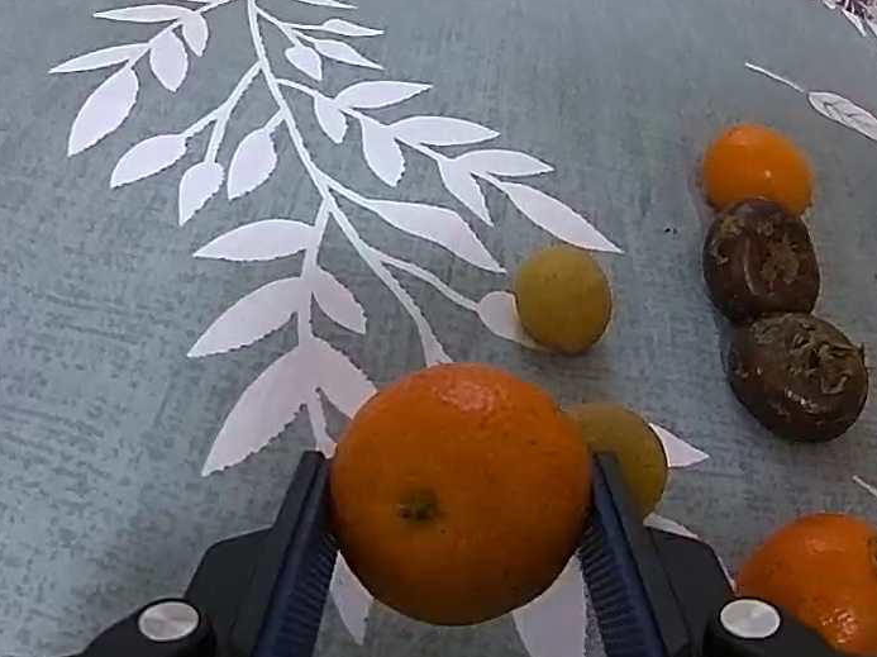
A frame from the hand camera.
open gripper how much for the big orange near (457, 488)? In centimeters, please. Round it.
4 cm
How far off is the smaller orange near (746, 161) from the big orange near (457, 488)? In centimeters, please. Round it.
20 cm
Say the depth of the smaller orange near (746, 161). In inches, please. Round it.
10 in
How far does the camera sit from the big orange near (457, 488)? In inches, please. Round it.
4 in
